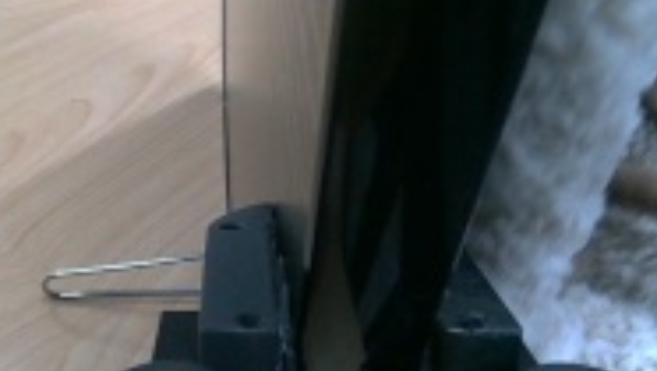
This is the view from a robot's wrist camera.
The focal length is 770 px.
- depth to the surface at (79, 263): 297 millimetres
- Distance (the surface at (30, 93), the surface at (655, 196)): 294 millimetres
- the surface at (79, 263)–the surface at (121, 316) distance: 29 millimetres
